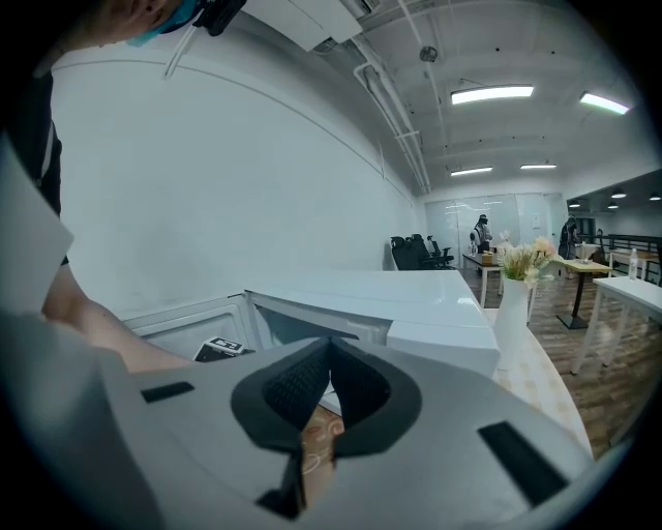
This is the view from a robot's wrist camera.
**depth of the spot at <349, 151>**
around 1412 millimeters

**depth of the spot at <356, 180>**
around 1497 millimeters

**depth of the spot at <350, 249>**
around 1369 millimeters

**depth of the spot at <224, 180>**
around 574 millimeters

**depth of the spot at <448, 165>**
around 3364 millimeters

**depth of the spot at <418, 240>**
around 3468 millimeters

